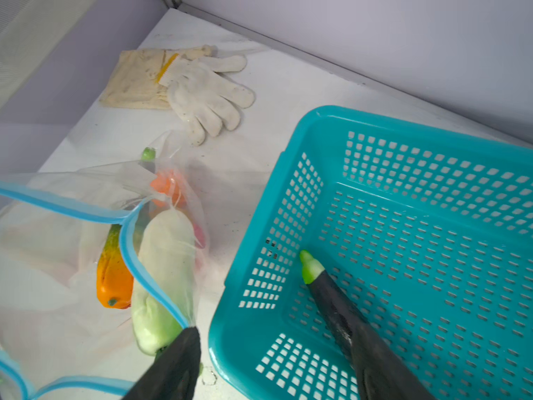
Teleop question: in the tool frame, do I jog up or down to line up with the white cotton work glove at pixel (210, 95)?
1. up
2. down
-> 1. up
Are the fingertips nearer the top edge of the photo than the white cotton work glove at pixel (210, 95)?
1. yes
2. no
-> 2. no
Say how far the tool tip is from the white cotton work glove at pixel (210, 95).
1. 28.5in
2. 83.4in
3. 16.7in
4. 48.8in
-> 3. 16.7in
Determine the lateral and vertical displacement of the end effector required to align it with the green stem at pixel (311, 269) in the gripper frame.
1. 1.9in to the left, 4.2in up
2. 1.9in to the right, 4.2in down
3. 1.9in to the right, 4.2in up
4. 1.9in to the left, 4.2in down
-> 2. 1.9in to the right, 4.2in down
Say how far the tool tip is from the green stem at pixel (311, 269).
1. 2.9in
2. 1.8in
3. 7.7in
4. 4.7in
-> 3. 7.7in
